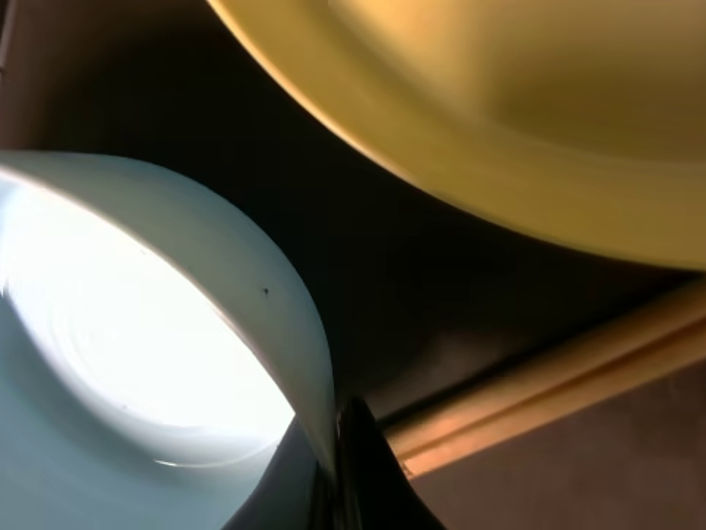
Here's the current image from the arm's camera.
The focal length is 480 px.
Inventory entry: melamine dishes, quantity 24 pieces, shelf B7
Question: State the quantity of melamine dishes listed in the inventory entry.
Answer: 24 pieces

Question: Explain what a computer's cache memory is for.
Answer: Cache memory keeps frequently used data close to the processor so it can be accessed faster.

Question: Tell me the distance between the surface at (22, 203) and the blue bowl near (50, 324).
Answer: 0.034 m.

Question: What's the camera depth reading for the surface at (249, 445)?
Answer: 0.130 m.

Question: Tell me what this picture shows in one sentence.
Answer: A close-up shows a pale blue bowl-like vessel at the left, a rounded yellow dish at the upper right, and a light wooden strip at the lower right, with dark gripper tips at the bottom edge.

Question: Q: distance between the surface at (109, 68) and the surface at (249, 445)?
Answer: 0.101 m.

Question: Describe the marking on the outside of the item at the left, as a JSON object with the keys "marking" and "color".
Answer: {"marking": "small speck", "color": "dark"}

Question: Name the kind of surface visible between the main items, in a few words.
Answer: A dark, nearly black surface

